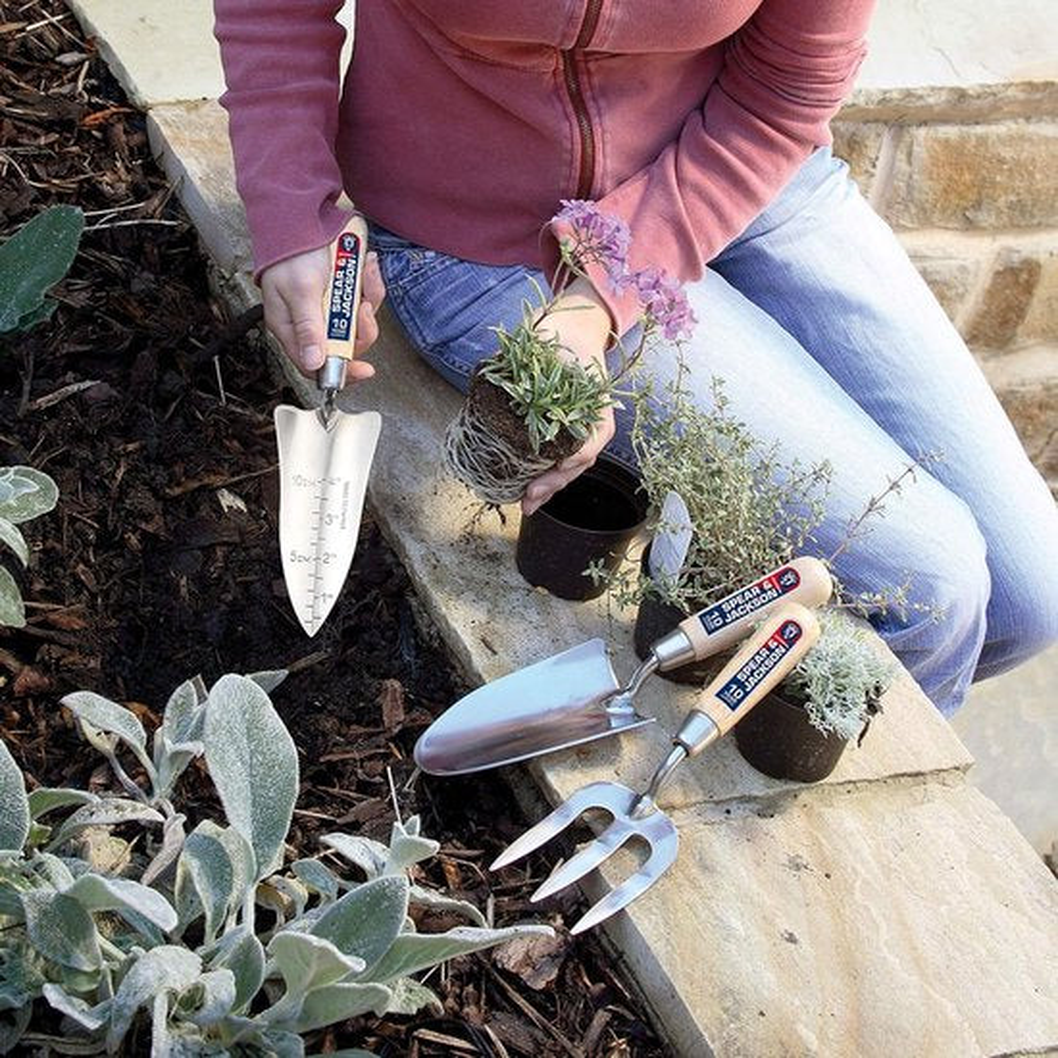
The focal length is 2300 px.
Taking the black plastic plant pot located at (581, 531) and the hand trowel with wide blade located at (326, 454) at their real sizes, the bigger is the hand trowel with wide blade.
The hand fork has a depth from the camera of 1.45 m.
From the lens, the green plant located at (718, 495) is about 1.53 m away.
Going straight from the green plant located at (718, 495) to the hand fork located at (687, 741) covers 0.18 m.
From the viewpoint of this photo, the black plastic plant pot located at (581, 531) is 1.55 m away.
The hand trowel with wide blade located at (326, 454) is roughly 0.06 m across.
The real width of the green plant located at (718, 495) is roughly 0.16 m.
